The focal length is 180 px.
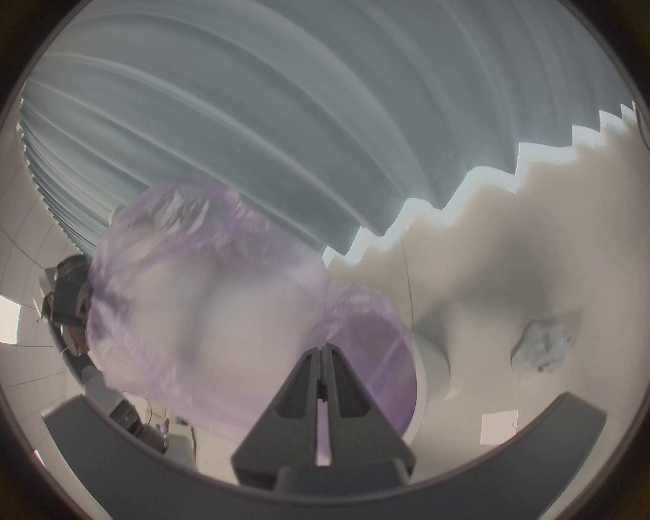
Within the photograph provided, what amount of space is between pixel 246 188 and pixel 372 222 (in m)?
0.363

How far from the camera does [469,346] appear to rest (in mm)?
260

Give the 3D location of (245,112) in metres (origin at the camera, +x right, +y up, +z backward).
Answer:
(-0.153, 0.291, -0.264)

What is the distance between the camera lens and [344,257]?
676 mm

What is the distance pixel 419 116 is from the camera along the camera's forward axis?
26.5cm

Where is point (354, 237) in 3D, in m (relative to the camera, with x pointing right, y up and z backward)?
(0.112, 0.084, -0.625)

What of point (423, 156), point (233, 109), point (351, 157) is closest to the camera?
point (233, 109)

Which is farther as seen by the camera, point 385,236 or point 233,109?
point 385,236

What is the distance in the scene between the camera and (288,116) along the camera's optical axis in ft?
0.977

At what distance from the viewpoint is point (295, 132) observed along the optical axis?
1.040 feet

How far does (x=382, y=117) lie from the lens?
0.254m

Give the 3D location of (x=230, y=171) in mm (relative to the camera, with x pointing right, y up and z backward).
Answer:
(-243, 232, -394)

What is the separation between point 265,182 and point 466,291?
0.560 metres

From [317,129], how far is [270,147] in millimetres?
111

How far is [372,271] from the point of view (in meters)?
0.542

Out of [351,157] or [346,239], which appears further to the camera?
[346,239]

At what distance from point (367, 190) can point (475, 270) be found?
326 mm

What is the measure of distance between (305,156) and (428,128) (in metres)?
0.275

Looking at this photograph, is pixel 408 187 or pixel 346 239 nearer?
pixel 408 187

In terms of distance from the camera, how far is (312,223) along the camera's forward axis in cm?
54.7

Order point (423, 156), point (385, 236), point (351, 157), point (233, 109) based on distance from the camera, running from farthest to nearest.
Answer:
1. point (385, 236)
2. point (351, 157)
3. point (423, 156)
4. point (233, 109)

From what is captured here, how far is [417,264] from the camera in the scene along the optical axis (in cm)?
43.3

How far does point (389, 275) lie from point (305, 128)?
42.9 centimetres
